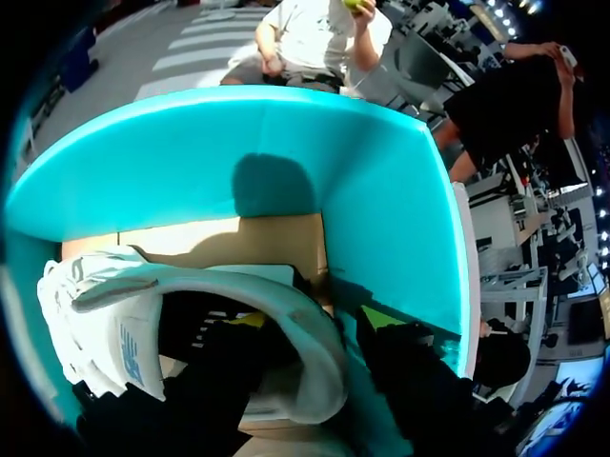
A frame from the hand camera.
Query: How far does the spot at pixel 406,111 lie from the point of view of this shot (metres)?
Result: Roughly 1.491 metres
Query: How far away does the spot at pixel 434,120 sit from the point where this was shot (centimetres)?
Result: Roughly 145.6 centimetres
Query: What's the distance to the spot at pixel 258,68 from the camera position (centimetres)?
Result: Roughly 51.8 centimetres
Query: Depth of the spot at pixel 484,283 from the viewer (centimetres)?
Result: Roughly 125.8 centimetres
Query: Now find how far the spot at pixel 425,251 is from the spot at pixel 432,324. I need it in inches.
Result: Roughly 1.4 inches
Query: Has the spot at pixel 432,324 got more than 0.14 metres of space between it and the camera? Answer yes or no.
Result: No
